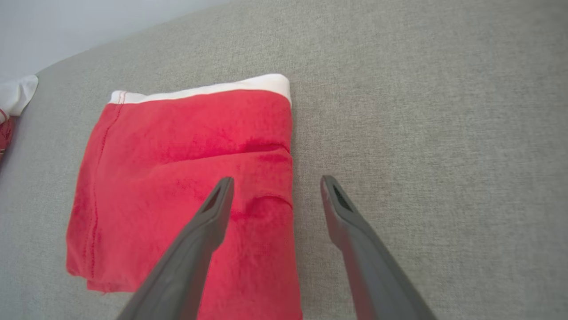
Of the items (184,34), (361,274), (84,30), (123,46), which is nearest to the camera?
(361,274)

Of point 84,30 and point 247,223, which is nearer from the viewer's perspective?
point 247,223

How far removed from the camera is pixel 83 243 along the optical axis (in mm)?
174

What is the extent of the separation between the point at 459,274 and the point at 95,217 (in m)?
0.265

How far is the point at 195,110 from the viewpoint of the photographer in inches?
6.76

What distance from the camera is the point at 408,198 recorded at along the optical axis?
138 millimetres

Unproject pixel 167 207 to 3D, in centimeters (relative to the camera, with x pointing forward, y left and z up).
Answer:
(15.8, 8.7, -2.3)

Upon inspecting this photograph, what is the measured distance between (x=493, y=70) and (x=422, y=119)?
59 mm

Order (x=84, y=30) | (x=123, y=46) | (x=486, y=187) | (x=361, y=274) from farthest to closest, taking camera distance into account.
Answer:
(x=84, y=30), (x=123, y=46), (x=486, y=187), (x=361, y=274)

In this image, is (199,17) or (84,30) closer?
(199,17)

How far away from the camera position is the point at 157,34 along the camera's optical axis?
0.281 m

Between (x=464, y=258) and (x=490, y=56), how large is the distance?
139 mm

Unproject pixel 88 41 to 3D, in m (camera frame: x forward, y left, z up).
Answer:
(0.475, 0.456, 0.314)

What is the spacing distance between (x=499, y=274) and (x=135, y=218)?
0.242 meters

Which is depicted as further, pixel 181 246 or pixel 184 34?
pixel 184 34

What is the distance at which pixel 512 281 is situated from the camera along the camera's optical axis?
11.4 centimetres

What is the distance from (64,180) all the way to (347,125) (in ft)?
1.081

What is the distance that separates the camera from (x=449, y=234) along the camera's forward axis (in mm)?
127

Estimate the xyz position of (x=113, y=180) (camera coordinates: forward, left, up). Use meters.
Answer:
(0.174, 0.141, -0.003)

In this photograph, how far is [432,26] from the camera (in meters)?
0.162

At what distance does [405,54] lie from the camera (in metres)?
0.162

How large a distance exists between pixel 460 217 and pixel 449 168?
0.100ft

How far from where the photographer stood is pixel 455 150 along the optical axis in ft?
0.446
